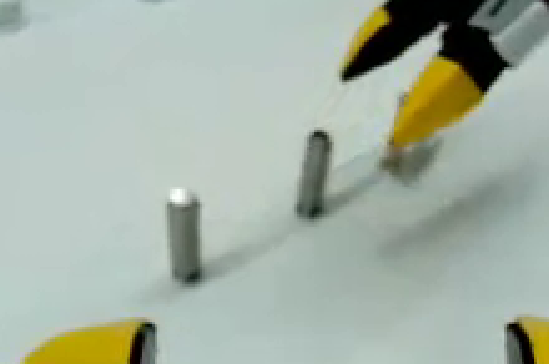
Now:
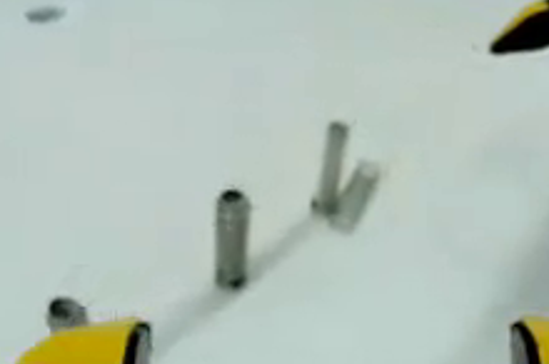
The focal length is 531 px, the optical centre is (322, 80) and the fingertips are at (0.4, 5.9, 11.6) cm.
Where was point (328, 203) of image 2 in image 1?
[394, 164]
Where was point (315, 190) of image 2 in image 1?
[383, 153]
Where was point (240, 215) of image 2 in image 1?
[324, 153]
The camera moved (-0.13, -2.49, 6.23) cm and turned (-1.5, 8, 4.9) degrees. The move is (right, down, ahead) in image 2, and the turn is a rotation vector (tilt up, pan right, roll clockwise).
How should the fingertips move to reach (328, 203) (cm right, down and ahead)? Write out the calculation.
In image 1: (394, 164)
Lens distortion: small
With the camera's turn undone = (394, 164) rotated by (1.5, -8, -4.9) degrees = (326, 146)
Disparity in y = 146 - 203 = -57 px
Pixels from centre = 146 - 80 = 66 px
Depth = (focal length * move down - pixels from centre * move ahead) / disparity = (531 * (-2.49) - 66 * 6.23) / (-57) = (-1322.19 - 411.18) / (-57) = -1733.37 / (-57) = 30.4 cm
Right of the camera: about 0.3 cm
Down from the camera: about 7.2 cm
Offset = (right, down, depth) - fingertips = (0.3, 7.2, 30.4) - (0.4, 5.9, 11.6) = (-0.1, 1.3, 18.8) cm
Between the fingers? no
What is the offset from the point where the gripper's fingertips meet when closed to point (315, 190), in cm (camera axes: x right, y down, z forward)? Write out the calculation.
In image 1: (383, 153)
Lens distortion: small
With the camera's turn undone = (383, 153) rotated by (1.5, -8, -4.9) degrees = (314, 136)
Disparity in y = 136 - 190 = -54 px
Pixels from centre = 136 - 80 = 56 px
Depth = (focal length * move down - pixels from centre * move ahead) / disparity = (531 * (-2.49) - 56 * 6.23) / (-54) = (-1322.19 - 348.88) / (-54) = -1671.07 / (-54) = 30.9 cm
Right of the camera = (x - centre x) * depth / focal length = (315 - 322) * 30.9 / 531 = -0.4 cm
Down from the camera = (y - centre y) * depth / focal length = (190 - 80) * 30.9 / 531 = 6.4 cm
Offset = (right, down, depth) - fingertips = (-0.4, 6.4, 30.9) - (0.4, 5.9, 11.6) = (-0.8, 0.5, 19.3) cm
Between the fingers? no
